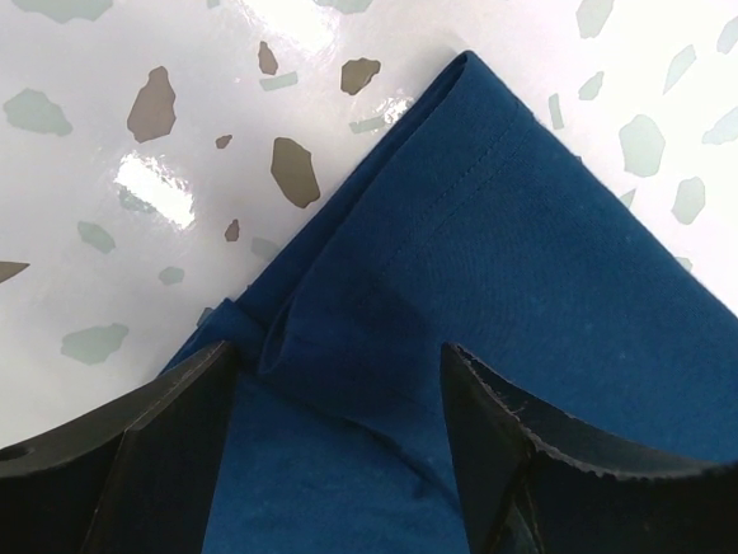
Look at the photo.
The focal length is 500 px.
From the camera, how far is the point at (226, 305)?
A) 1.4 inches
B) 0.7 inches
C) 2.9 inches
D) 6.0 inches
D) 6.0 inches
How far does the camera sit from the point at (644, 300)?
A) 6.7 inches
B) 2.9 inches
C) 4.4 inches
A) 6.7 inches
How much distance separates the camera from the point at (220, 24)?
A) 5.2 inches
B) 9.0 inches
A) 5.2 inches
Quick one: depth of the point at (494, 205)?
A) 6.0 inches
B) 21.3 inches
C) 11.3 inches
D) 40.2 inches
A) 6.0 inches
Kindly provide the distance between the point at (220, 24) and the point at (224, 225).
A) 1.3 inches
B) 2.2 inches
B) 2.2 inches
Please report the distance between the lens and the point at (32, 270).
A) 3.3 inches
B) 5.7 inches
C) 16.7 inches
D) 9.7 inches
B) 5.7 inches
